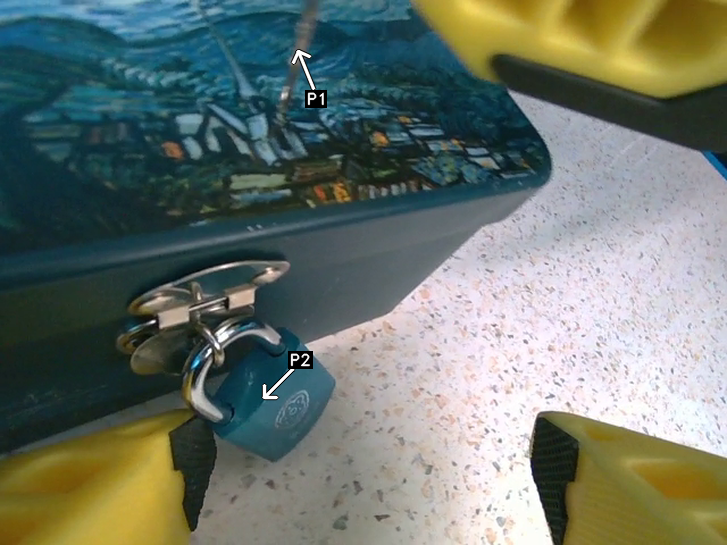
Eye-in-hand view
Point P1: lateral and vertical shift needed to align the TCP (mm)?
14 millimeters to the left and 72 millimeters up.
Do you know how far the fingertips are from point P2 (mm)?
23 millimeters.
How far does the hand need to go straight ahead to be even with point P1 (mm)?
23 millimeters.
